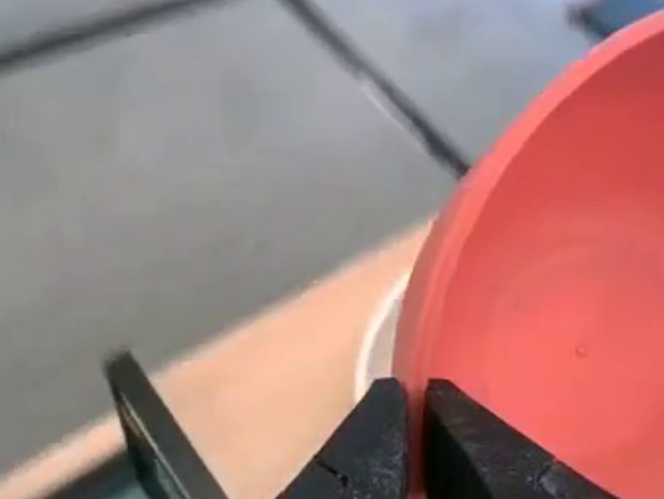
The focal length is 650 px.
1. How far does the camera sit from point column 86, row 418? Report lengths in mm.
Approximately 1125 mm.
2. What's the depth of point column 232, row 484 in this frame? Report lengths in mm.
Approximately 263 mm.
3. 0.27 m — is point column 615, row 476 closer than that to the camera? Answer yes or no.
Yes.
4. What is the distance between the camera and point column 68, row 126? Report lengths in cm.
Approximately 150.6 cm.
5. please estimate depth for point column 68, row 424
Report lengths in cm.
Approximately 111.4 cm.
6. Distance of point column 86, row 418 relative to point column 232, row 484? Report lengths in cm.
Approximately 96.6 cm.
